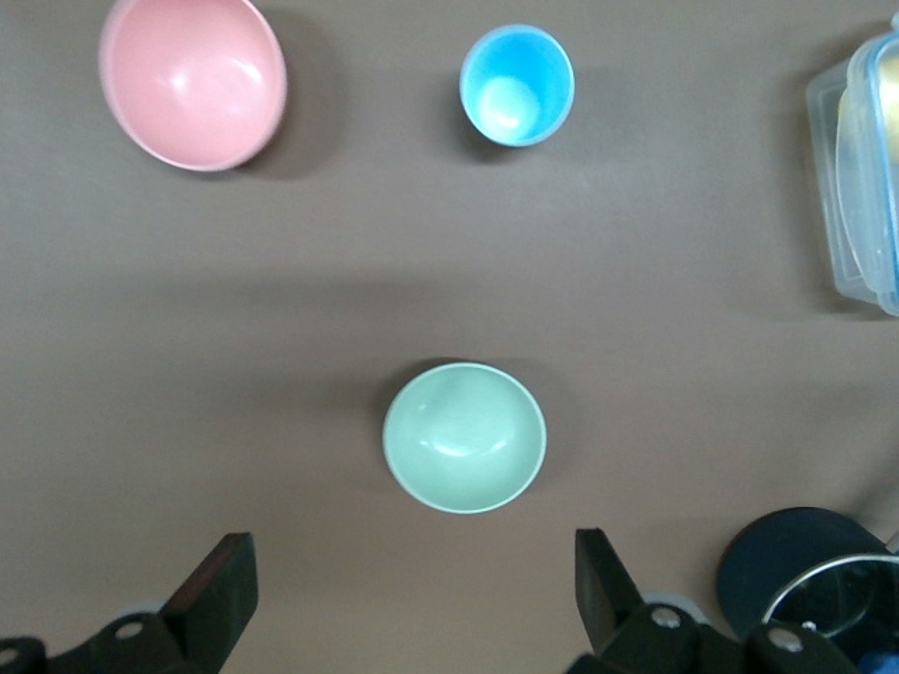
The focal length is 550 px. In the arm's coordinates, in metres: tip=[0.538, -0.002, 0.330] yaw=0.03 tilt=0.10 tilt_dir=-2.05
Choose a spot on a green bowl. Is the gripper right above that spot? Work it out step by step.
Green bowl: at (464, 427)
Where the gripper would land: (455, 330)
Error right in the picture ≈ 0.008 m
Error up in the picture ≈ -0.091 m
Picture right, in the arm's axes = (cos(yaw), sin(yaw)) = (cos(0.03), sin(0.03)) = (1.000, 0.030)
Picture up, in the arm's axes = (-sin(yaw), cos(yaw)) = (-0.030, 1.000)
Move = error right × picture right + error up × picture up = 0.008 × (1.000, 0.030) + (-0.091) × (-0.030, 1.000) = (0.011, -0.091) m
Target = tip + move = (0.538, -0.002) + (0.011, -0.091) = (0.549, -0.093) m
Distance to move = √(0.011² + (-0.091)²) = 0.092 m
Lined up (within 0.02 m)? 0.092 ≥ 0.02, so no
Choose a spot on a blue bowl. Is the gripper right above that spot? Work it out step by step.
Blue bowl: at (516, 80)
Where the gripper would land: (455, 330)
Error right in the picture ≈ 0.052 m
Error up in the picture ≈ 0.208 m
Picture right, in the arm's axes = (cos(yaw), sin(yaw)) = (cos(0.03), sin(0.03)) = (1.000, 0.030)
Picture up, in the arm's axes = (-sin(yaw), cos(yaw)) = (-0.030, 1.000)
Move = error right × picture right + error up × picture up = 0.052 × (1.000, 0.030) + 0.208 × (-0.030, 1.000) = (0.046, 0.210) m
Target = tip + move = (0.538, -0.002) + (0.046, 0.210) = (0.584, 0.208) m
Distance to move = √(0.046² + 0.210²) = 0.215 m
Lined up (within 0.02 m)? 0.215 ≥ 0.02, so no
